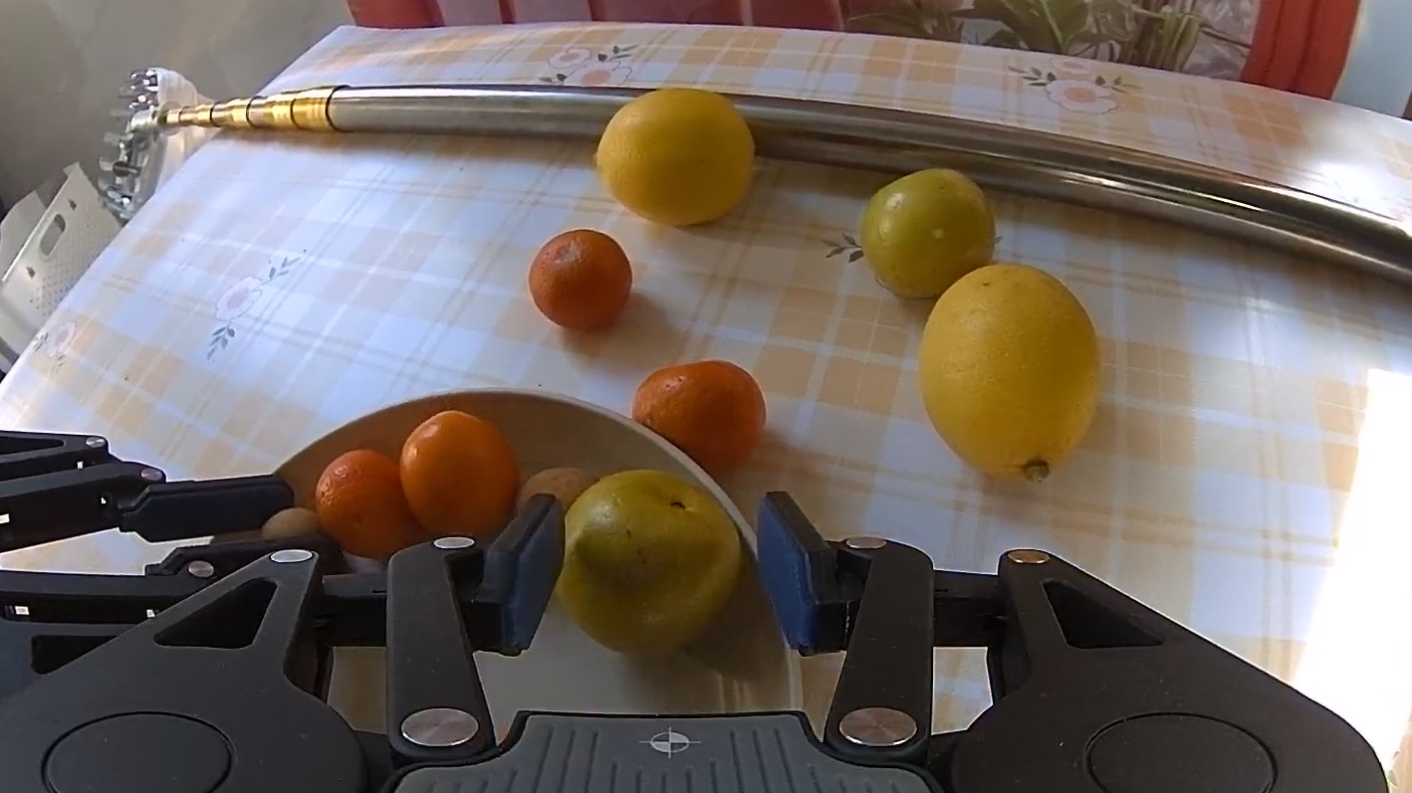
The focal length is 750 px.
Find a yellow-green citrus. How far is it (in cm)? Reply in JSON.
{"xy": [644, 560], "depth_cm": 14.0}
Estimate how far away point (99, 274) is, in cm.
40.6
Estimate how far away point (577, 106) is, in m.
0.35
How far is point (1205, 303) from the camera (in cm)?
22.9
